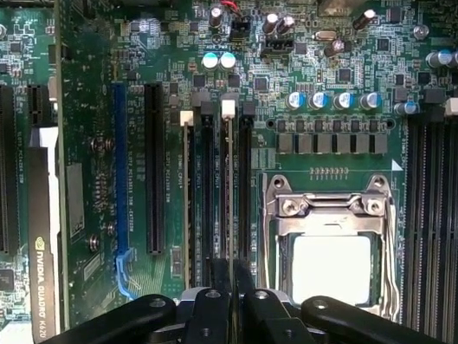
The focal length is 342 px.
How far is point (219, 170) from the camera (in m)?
0.185
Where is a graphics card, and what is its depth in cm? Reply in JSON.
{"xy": [42, 240], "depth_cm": 11.9}
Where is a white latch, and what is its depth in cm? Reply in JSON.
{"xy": [227, 109], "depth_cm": 16.7}
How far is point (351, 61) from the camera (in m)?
0.185
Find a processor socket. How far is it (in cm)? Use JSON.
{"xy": [330, 256], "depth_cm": 18.4}
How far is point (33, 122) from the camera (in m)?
0.180
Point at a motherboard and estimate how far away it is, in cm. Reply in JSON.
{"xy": [145, 49], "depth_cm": 18.4}
